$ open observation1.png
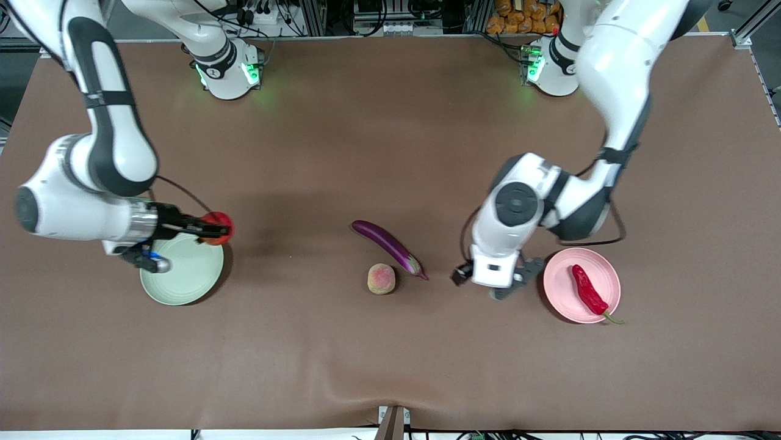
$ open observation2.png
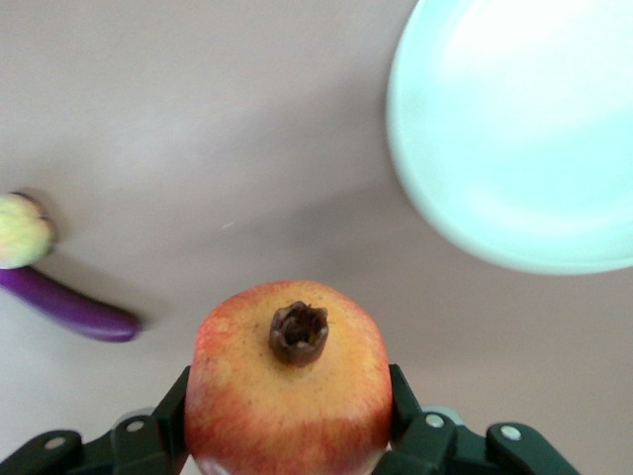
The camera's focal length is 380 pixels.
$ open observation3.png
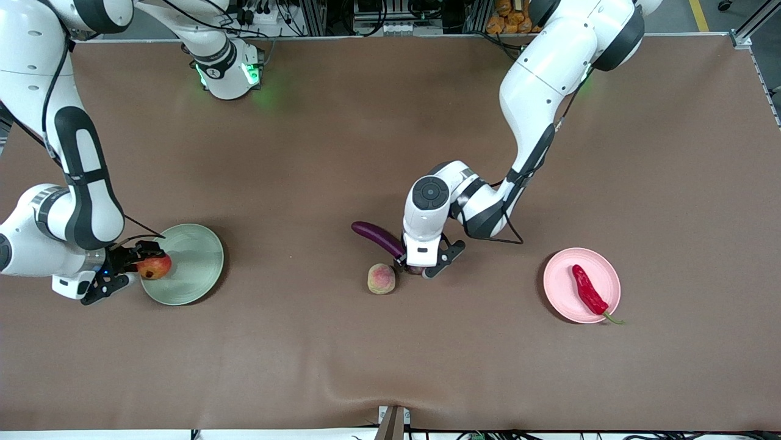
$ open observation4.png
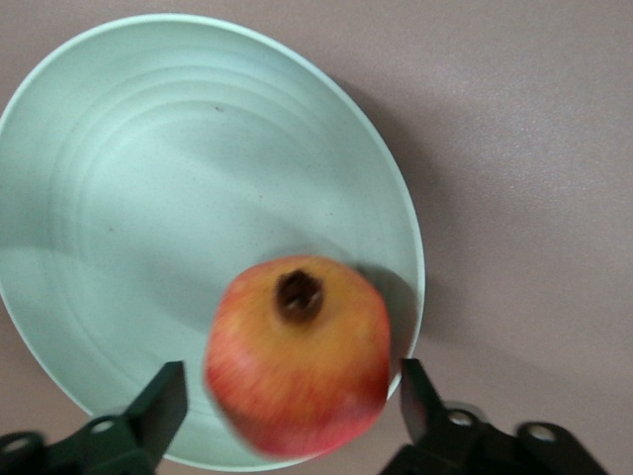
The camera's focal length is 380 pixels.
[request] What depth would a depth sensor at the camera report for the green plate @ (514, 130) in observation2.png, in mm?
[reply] Roughly 251 mm from the viewpoint.
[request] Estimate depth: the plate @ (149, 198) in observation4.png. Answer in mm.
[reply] The plate @ (149, 198) in observation4.png sits about 199 mm away.
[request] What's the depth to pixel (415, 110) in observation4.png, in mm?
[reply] I'd estimate 167 mm.
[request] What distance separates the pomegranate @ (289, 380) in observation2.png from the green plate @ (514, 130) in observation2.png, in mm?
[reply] It's about 226 mm.
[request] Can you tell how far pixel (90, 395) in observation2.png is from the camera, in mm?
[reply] That's 566 mm.
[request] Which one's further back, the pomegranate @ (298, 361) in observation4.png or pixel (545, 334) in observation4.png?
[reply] Pixel (545, 334) in observation4.png lies farther out.
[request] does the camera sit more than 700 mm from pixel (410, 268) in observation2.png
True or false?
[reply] False.
